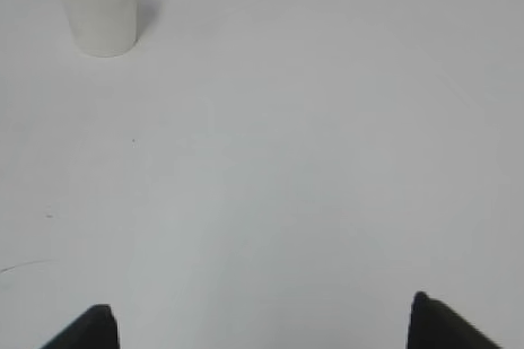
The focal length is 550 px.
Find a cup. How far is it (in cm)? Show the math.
Position in the image: (99, 9)
Edges: (66, 12), (138, 12)
Apparent size = 138 - 66 = 72 px
Physical size: about 5.7 cm
Depth = focal length * physical size / apparent size = 550 * 5.7 / 72 = 43.5 cm
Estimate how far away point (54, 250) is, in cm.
36.0
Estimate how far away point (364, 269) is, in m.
0.378
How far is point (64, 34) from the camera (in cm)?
49.0
